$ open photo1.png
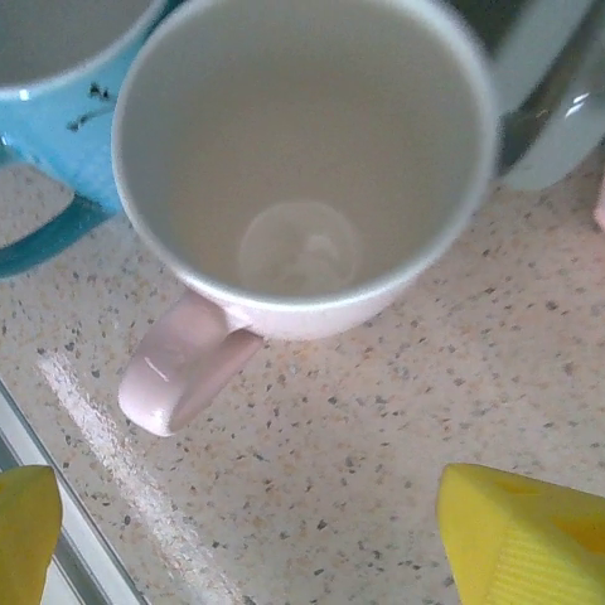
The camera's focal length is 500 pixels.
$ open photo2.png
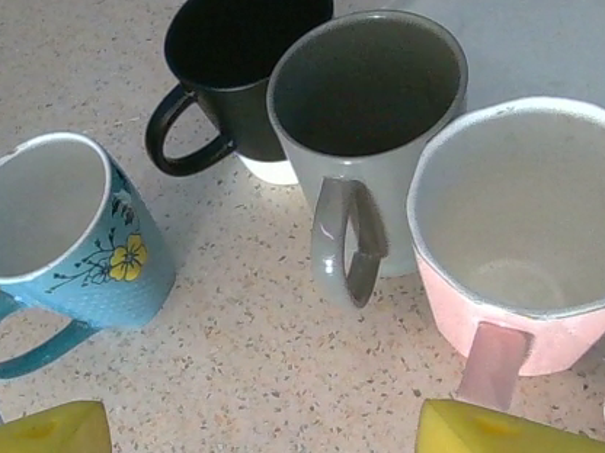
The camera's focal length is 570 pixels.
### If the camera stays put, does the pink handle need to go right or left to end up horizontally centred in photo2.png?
left

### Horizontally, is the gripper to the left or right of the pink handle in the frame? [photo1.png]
right

